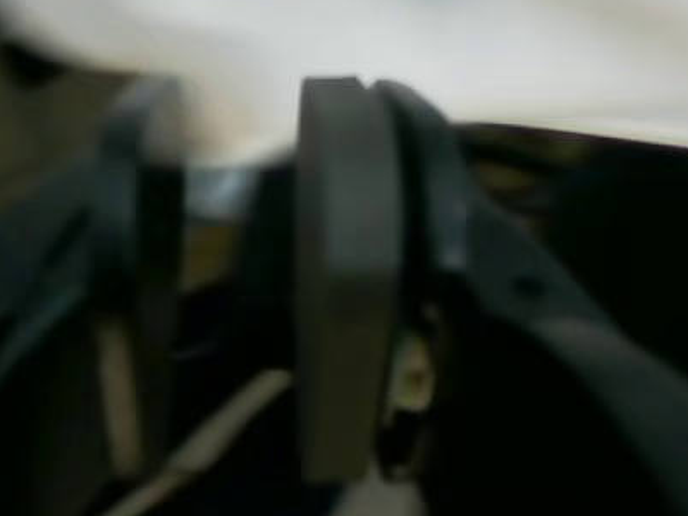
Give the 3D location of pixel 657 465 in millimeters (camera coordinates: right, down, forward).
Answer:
(21, 14, 66)

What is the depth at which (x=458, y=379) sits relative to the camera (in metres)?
0.091

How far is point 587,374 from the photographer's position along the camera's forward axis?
7.4 cm

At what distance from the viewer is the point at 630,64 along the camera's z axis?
0.152 m

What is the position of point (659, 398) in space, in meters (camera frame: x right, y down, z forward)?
(0.023, 0.010, 0.073)

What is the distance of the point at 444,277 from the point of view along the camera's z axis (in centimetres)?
8.9

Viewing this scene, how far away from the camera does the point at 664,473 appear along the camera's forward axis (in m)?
0.065

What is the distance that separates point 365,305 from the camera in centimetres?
9.0

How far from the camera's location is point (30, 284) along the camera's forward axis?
8.3 cm

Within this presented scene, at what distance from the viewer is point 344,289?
3.53 inches

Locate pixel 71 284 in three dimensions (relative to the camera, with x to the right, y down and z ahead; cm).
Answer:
(-2.6, 0.2, 8.6)

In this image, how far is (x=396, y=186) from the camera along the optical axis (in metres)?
0.095
